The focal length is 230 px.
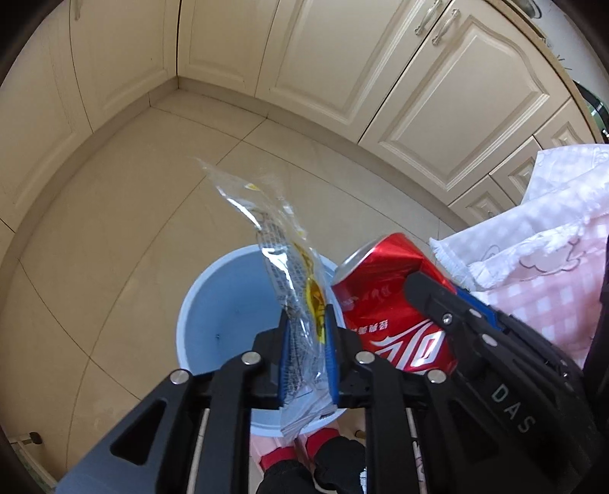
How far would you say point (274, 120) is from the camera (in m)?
0.759

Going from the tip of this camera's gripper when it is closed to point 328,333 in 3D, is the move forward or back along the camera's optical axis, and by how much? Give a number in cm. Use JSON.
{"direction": "back", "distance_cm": 3.9}

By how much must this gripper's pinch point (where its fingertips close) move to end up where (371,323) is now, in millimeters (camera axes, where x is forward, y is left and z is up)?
(8, -40, -8)

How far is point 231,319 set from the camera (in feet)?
1.400

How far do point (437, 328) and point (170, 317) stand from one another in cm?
50.9

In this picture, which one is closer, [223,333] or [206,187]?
[223,333]

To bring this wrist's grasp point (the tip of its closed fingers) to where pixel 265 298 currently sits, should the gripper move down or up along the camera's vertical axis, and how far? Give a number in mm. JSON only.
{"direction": "down", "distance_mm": 49}

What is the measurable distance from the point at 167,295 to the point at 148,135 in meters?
0.569

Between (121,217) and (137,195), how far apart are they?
81 mm

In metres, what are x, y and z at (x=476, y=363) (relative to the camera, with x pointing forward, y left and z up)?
(0.063, -0.062, -0.040)

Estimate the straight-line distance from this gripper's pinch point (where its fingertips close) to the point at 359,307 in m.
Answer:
0.036

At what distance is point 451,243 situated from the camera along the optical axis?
307 mm

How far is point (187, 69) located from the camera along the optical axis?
0.615 meters

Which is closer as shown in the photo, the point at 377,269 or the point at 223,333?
the point at 377,269

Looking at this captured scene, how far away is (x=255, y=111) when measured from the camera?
74.5cm

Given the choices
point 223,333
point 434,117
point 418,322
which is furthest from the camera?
point 434,117

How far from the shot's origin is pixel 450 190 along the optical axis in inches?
26.89

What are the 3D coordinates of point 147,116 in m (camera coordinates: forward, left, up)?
(0.625, 0.613, 0.531)

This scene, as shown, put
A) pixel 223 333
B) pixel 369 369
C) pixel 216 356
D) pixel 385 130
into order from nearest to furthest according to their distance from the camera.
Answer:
pixel 369 369 → pixel 216 356 → pixel 223 333 → pixel 385 130

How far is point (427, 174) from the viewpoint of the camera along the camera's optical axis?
67.9 cm

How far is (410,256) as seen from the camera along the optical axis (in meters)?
0.122

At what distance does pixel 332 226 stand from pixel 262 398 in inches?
23.94

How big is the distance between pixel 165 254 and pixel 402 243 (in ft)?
1.752

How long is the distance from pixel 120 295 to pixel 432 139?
3.087 feet

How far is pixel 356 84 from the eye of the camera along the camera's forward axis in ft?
1.746

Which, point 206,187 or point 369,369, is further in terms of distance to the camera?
point 206,187

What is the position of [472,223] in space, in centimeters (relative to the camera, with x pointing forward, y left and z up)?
(74.0, -64.3, 11.9)
